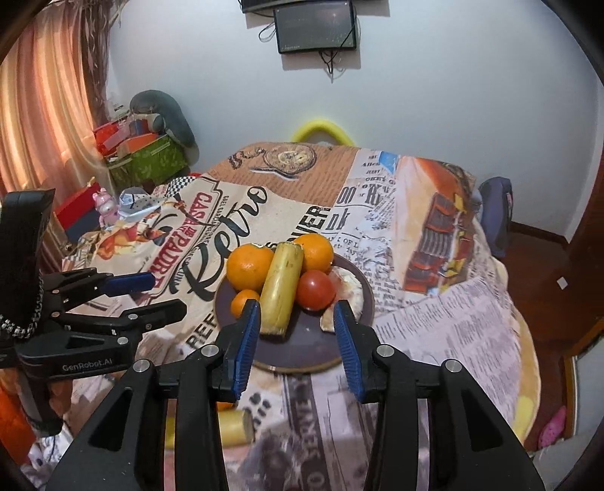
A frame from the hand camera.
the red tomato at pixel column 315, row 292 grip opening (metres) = 0.044
